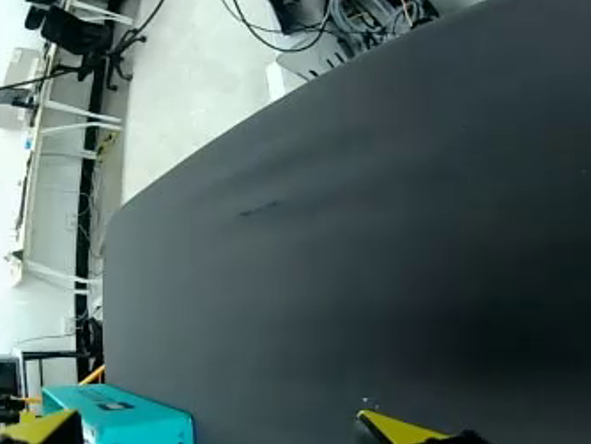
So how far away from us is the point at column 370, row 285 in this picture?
about 338 mm
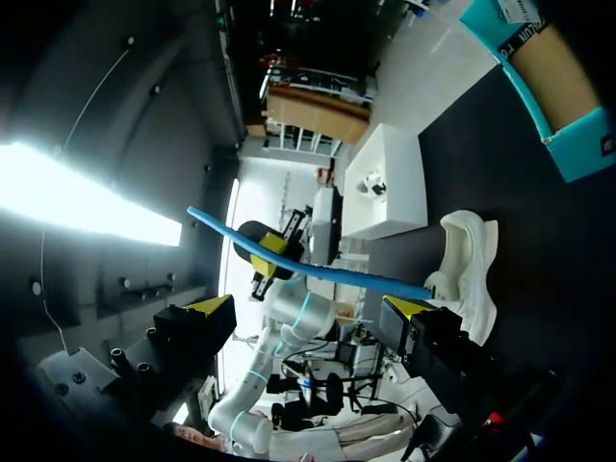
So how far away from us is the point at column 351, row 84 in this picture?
about 2800 mm
